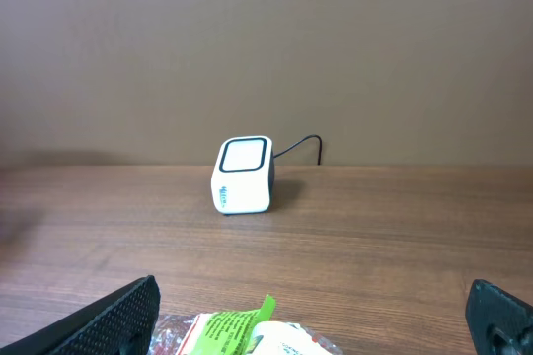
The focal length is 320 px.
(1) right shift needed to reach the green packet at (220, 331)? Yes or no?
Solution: no
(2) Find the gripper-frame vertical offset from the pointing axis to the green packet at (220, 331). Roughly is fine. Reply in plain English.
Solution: In the gripper's own frame, the vertical correction needed to align with the green packet at (220, 331) is 16 centimetres down.
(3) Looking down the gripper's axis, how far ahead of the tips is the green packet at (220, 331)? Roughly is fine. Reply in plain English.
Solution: To be level with the green packet at (220, 331), the gripper must still advance 11 centimetres.
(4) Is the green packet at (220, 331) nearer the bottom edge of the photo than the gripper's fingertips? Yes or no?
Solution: Yes.
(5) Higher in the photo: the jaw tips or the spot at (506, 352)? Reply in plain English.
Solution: In the photo, the jaw tips appear higher than the spot at (506, 352).
